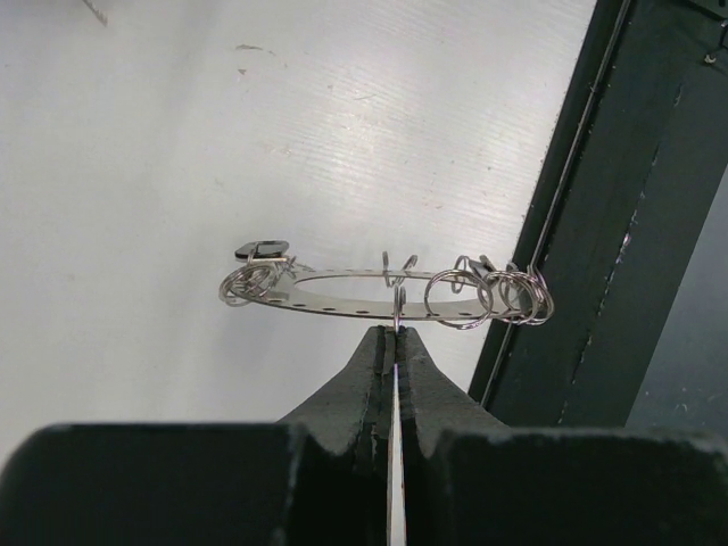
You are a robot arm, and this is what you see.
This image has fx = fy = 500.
depth from camera for the surface at <660, 365>
416 mm.
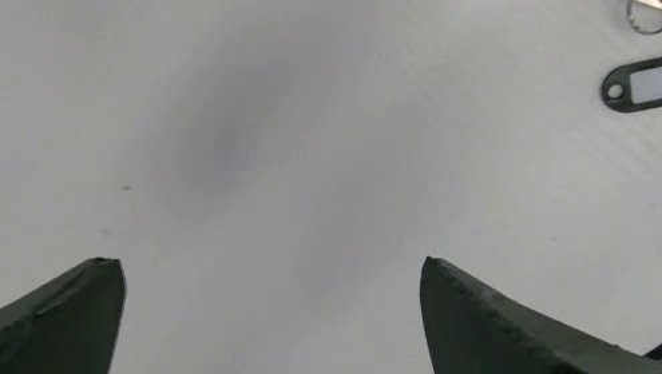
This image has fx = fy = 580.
depth from camera for the surface at <194, 334>
370 mm.
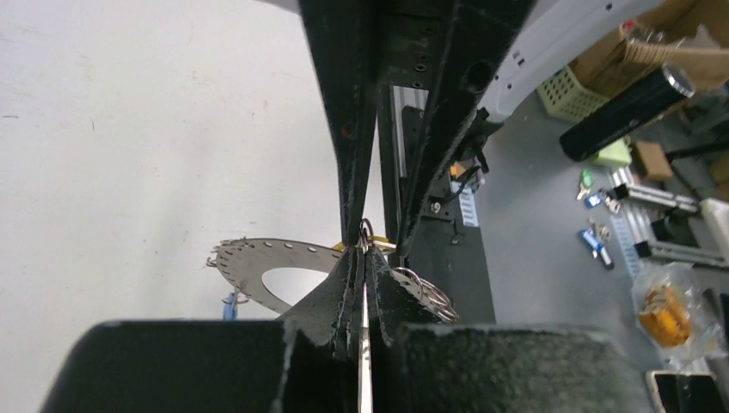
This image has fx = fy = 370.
depth from camera for the surface at <434, 112>
125 mm.
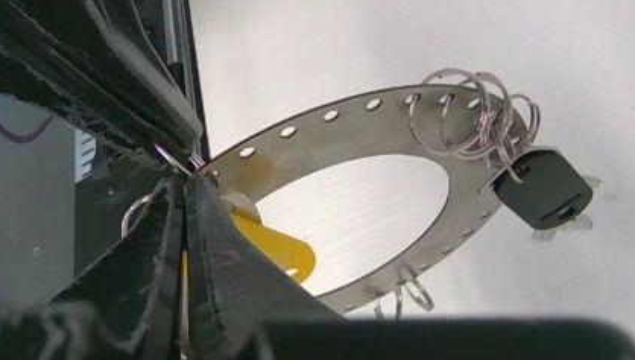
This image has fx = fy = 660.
depth from camera for the surface at <304, 151>
172 mm.
